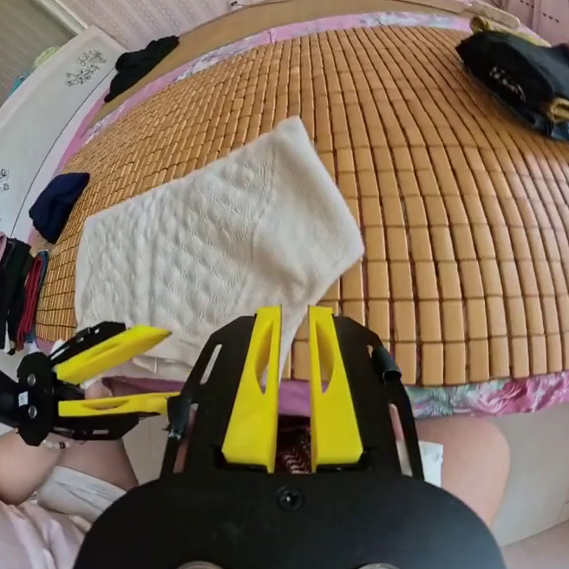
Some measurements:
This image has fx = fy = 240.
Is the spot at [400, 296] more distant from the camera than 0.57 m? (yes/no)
no

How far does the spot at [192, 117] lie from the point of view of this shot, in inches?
around 20.1 in

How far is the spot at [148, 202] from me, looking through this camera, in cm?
around 35.9 cm

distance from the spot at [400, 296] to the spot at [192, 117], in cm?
around 61.5 cm

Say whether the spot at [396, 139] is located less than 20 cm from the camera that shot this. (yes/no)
no

